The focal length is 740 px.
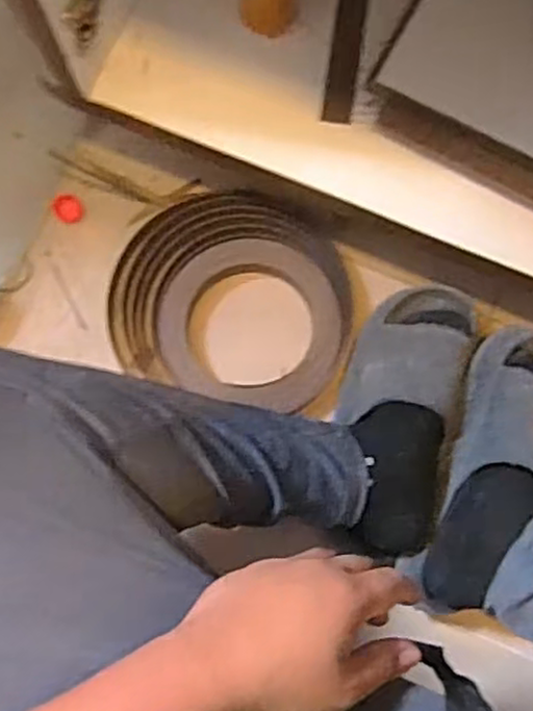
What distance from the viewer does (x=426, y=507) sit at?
66.7 cm

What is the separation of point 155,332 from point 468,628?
0.42 meters

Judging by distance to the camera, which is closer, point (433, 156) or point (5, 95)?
point (433, 156)

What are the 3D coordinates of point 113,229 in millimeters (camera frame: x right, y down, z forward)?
(-163, -133, 814)

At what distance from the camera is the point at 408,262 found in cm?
76.9

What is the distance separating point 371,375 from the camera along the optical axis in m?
0.70

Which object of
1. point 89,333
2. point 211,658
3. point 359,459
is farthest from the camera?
point 89,333

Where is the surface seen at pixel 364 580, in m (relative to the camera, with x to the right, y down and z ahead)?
(0.054, 0.123, 0.397)

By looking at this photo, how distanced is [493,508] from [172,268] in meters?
0.39

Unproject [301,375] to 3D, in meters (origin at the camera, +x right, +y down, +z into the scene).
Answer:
(0.036, 0.022, 0.740)

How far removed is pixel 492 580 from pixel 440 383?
7.11 inches

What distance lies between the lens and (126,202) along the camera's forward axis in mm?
813

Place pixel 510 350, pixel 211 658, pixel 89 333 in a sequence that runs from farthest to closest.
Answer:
1. pixel 89 333
2. pixel 510 350
3. pixel 211 658

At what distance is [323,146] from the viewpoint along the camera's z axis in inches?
26.69

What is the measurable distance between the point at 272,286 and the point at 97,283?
0.667 feet

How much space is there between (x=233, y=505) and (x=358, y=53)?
16.69 inches

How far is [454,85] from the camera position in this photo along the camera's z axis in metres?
0.66

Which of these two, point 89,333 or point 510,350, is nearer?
point 510,350

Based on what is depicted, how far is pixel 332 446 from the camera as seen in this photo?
2.009 ft

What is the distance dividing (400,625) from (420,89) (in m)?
0.49

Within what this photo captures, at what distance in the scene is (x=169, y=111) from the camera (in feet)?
2.21

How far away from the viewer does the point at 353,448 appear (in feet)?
2.03
